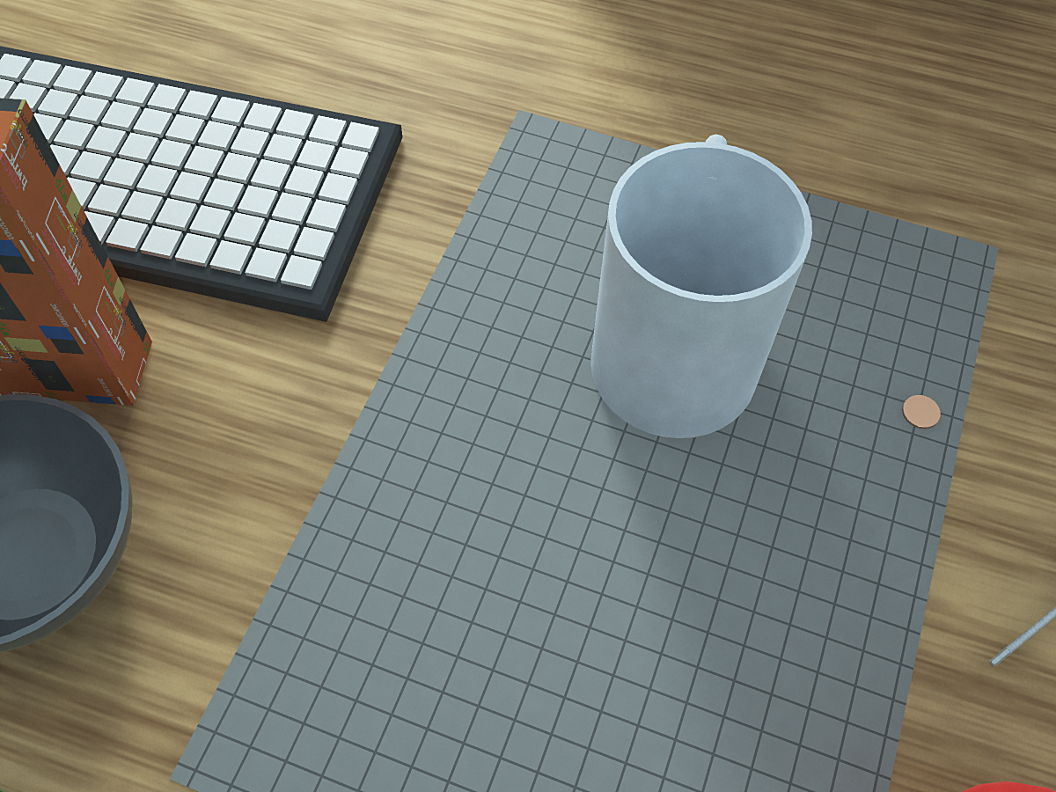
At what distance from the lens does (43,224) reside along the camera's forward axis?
0.429 meters

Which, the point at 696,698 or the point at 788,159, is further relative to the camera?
the point at 788,159

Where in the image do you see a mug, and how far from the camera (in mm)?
(702, 247), 527 mm

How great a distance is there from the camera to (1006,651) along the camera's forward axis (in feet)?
1.545

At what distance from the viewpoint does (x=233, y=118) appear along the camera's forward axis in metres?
0.607

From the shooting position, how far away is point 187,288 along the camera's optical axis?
1.848 feet

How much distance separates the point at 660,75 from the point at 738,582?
31.8 centimetres

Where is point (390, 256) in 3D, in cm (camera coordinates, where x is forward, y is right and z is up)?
(58.2, -7.3, 7.4)

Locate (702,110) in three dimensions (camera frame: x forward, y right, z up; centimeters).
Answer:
(63.7, 10.2, 16.6)

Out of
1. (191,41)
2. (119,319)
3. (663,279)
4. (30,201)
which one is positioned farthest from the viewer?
(191,41)

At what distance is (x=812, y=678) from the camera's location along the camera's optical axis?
471 millimetres

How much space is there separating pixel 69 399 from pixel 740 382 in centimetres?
32.1

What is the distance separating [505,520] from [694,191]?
0.567ft

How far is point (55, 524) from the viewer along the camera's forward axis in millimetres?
498

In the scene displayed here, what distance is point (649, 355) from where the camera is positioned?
47.4cm

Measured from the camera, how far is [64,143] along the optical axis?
596mm

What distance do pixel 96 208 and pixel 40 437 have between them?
0.140 meters

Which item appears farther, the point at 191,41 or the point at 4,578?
the point at 191,41
